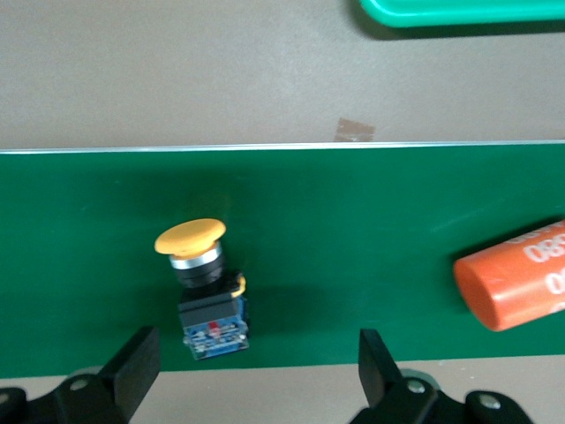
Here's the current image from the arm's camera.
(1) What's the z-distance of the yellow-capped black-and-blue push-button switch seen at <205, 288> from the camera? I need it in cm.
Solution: The camera is 19.0 centimetres from the yellow-capped black-and-blue push-button switch seen at <205, 288>.
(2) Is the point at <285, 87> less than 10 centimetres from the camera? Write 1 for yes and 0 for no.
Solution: 0
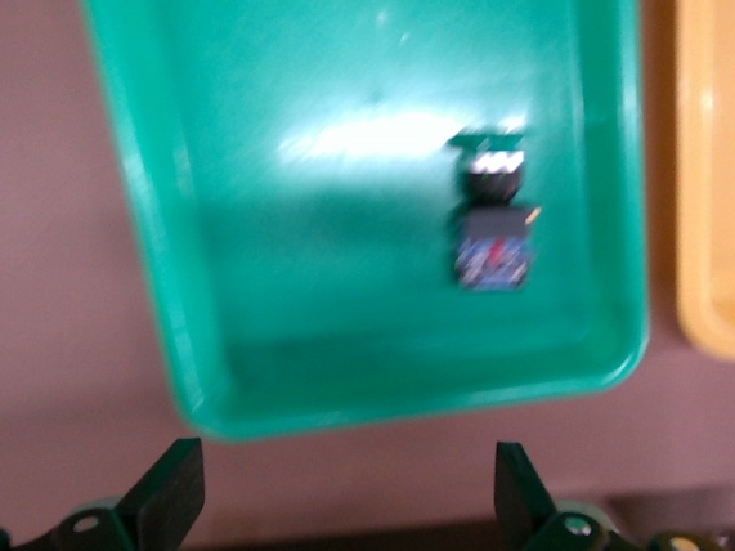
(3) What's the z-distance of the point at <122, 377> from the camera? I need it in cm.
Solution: The camera is 29.0 centimetres from the point at <122, 377>.
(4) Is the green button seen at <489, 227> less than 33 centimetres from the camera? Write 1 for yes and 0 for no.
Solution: 1
